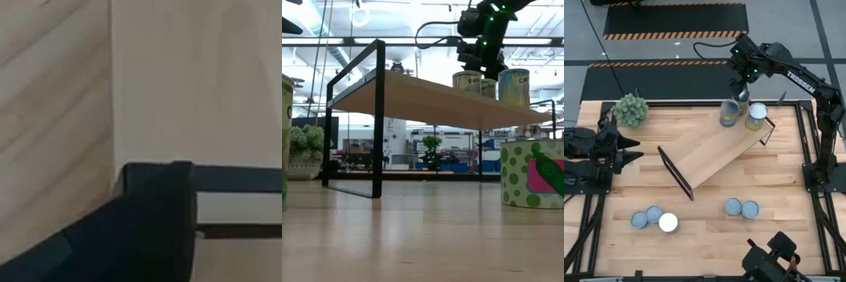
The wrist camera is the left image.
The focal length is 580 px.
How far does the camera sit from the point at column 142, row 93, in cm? 27.5 cm
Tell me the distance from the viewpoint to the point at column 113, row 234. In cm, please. 7.8 cm
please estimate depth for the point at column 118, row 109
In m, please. 0.267 m
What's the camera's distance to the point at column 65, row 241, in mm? 78 mm
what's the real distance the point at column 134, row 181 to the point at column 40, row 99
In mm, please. 245 mm
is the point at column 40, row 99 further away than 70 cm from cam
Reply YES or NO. NO
